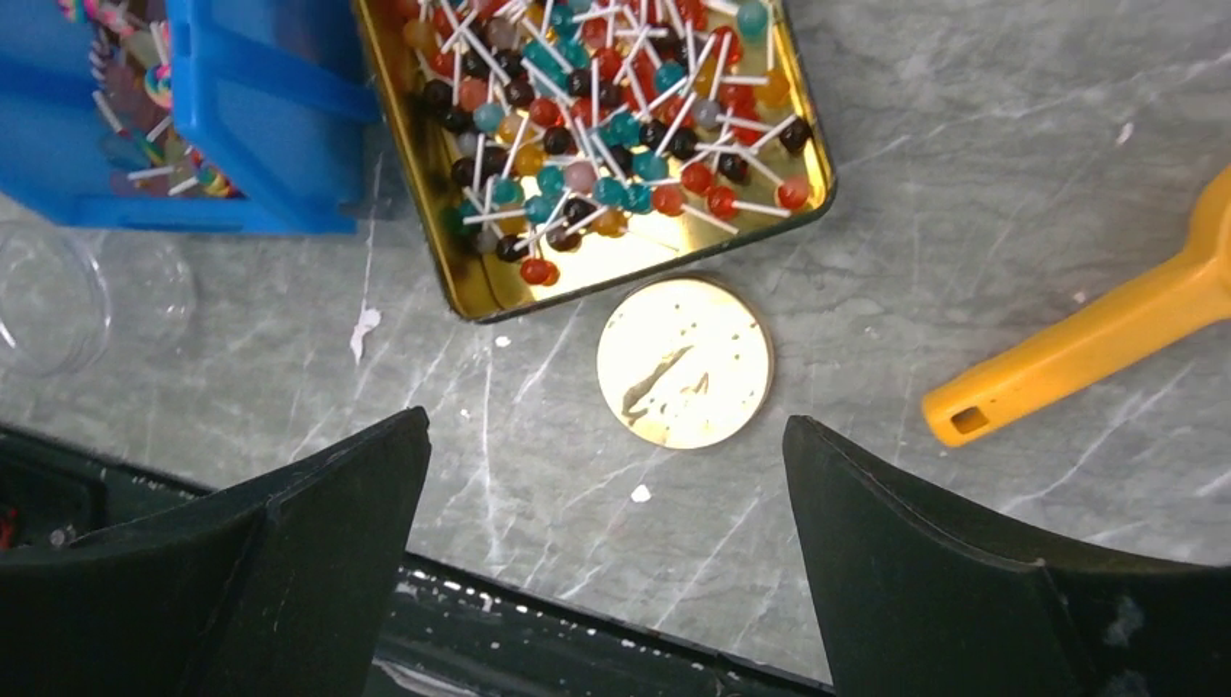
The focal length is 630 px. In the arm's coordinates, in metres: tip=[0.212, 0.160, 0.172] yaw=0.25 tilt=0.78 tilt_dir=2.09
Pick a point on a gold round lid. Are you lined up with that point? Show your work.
Gold round lid: pixel (685, 349)
Where the gripper would land if lowered straight down: (700, 346)
Gap right in the picture ≈ -0.007 m
Gap up in the picture ≈ -0.001 m
Picture right, in the arm's axes = (cos(yaw), sin(yaw)) = (cos(0.25), sin(0.25)) = (0.969, 0.247)
Picture up, in the arm's axes = (-sin(yaw), cos(yaw)) = (-0.247, 0.969)
Move = gap right × picture right + gap up × picture up = -0.007 × (0.969, 0.247) + (-0.001) × (-0.247, 0.969) = (-0.007, -0.003) m
Goal = tip + move = (0.212, 0.160) + (-0.007, -0.003) = (0.205, 0.157) m
Length of the move = √((-0.007)² + (-0.003)²) = 0.008 m
Lined up (within 0.02 m)? 0.008 < 0.02, so yes
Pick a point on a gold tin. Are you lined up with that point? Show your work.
Gold tin: pixel (664, 243)
Where the gripper would land if lowered straight down: (700, 346)
Gap right in the picture ≈ -0.019 m
Gap up in the picture ≈ 0.048 m
Picture right, in the arm's axes = (cos(yaw), sin(yaw)) = (cos(0.25), sin(0.25)) = (0.969, 0.247)
Picture up, in the arm's axes = (-sin(yaw), cos(yaw)) = (-0.247, 0.969)
Move = gap right × picture right + gap up × picture up = -0.019 × (0.969, 0.247) + 0.048 × (-0.247, 0.969) = (-0.030, 0.042) m
Goal = tip + move = (0.212, 0.160) + (-0.030, 0.042) = (0.182, 0.202) m
Length of the move = √((-0.030)² + 0.042²) = 0.052 m
Lined up (within 0.02 m)? 0.052 ≥ 0.02, so no
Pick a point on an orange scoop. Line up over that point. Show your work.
Orange scoop: pixel (1169, 304)
Where the gripper would land if lowered straight down: (700, 346)
Gap right in the picture ≈ 0.175 m
Gap up in the picture ≈ 0.025 m
Picture right, in the arm's axes = (cos(yaw), sin(yaw)) = (cos(0.25), sin(0.25)) = (0.969, 0.247)
Picture up, in the arm's axes = (-sin(yaw), cos(yaw)) = (-0.247, 0.969)
Move = gap right × picture right + gap up × picture up = 0.175 × (0.969, 0.247) + 0.025 × (-0.247, 0.969) = (0.163, 0.067) m
Goal = tip + move = (0.212, 0.160) + (0.163, 0.067) = (0.375, 0.227) m
Length of the move = √(0.163² + 0.067²) = 0.176 m
Lined up to begin with (within 0.02 m)? 0.176 ≥ 0.02, so no
